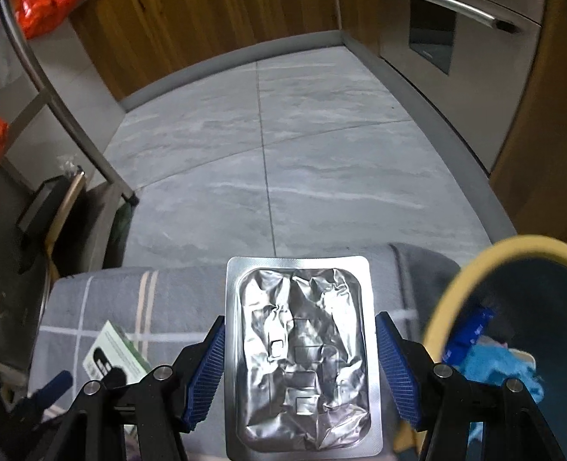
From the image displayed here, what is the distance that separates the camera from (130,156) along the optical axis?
908mm

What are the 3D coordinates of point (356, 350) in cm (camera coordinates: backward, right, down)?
(-10.1, 3.1, 5.1)

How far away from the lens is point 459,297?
16.0 cm

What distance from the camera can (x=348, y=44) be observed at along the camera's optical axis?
3.306 feet

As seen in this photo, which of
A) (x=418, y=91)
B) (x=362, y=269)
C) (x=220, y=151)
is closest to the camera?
(x=362, y=269)

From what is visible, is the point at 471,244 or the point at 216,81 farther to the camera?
the point at 216,81

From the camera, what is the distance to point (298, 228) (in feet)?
1.785

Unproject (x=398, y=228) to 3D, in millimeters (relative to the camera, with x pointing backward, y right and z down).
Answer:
(-494, 228, -8)

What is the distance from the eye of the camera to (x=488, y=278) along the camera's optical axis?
17.4cm

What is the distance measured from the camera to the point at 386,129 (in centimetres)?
66.2

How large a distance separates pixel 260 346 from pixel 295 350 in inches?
0.56

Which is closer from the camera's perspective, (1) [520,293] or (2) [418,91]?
(1) [520,293]

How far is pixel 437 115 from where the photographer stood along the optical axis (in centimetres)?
51.9

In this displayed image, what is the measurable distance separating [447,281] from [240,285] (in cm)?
23.6

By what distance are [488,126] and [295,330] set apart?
49.2 centimetres

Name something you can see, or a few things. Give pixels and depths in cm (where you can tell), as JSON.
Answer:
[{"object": "steel oven", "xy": [454, 25]}, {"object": "silver foil blister pack", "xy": [301, 352], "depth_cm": 9.7}]

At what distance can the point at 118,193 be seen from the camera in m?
0.631

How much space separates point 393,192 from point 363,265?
477 mm
